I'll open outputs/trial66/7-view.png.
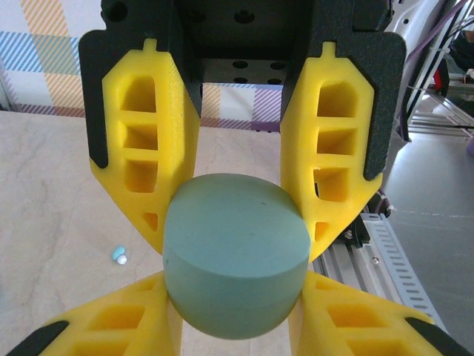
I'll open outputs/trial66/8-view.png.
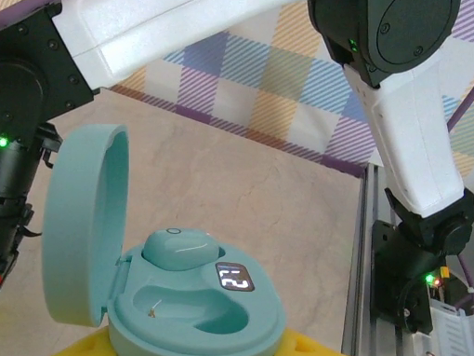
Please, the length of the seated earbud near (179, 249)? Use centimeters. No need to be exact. About 2 centimetres.
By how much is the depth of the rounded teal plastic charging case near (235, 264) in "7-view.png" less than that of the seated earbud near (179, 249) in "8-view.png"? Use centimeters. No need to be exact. 3 centimetres.
